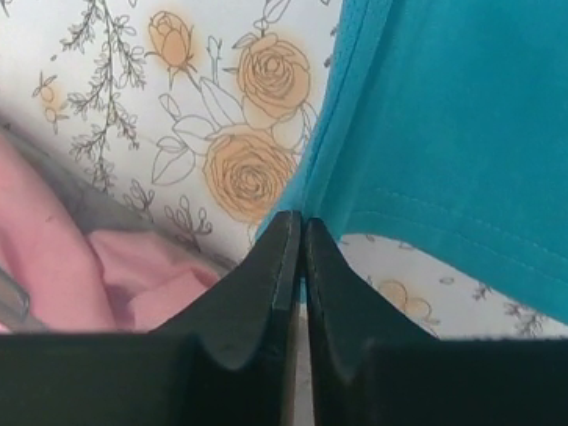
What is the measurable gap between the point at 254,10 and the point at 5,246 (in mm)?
145

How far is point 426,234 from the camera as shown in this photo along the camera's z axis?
0.657ft

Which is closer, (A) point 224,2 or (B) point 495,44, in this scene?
(B) point 495,44

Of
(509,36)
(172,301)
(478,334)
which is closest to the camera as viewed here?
(509,36)

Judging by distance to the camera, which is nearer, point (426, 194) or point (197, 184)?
point (426, 194)

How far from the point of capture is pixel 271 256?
0.370 ft

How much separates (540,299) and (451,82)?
7.7 cm

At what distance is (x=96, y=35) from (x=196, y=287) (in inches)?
3.97

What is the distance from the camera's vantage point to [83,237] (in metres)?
0.259

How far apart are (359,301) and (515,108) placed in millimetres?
104

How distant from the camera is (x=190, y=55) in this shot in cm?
20.9

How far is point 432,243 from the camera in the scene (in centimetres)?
20.2

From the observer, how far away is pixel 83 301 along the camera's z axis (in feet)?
0.830

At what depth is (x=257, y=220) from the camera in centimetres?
23.1

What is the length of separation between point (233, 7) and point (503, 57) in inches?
3.36

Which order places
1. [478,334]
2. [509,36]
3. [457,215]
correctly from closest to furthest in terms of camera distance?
[509,36] → [457,215] → [478,334]

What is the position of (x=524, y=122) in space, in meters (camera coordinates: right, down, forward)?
(0.069, -0.026, 0.170)

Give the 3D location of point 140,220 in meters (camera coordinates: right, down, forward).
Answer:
(-0.059, 0.002, 0.255)

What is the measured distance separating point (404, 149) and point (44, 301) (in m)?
0.158

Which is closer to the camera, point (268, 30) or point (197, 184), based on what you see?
point (268, 30)

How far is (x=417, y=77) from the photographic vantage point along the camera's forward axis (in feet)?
0.579

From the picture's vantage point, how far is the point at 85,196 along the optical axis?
0.860ft

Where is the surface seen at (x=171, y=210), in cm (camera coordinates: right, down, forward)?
(-4.5, -0.1, 24.7)
